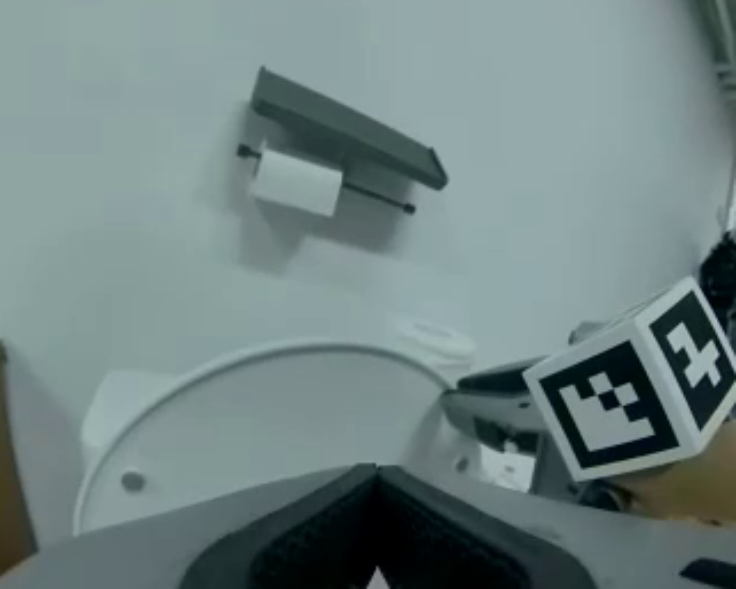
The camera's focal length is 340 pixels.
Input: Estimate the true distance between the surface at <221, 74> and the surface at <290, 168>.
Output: 16.1cm.
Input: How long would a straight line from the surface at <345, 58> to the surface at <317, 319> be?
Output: 39.3cm.
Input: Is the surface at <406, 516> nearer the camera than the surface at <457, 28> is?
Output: Yes.
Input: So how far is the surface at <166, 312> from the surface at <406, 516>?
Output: 44.9cm.
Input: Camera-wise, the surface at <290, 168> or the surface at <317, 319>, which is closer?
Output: The surface at <290, 168>.
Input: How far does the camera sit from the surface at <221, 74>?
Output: 38.1cm.
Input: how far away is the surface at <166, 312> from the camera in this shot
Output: 43.3cm.
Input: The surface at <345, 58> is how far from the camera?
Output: 43.9cm.
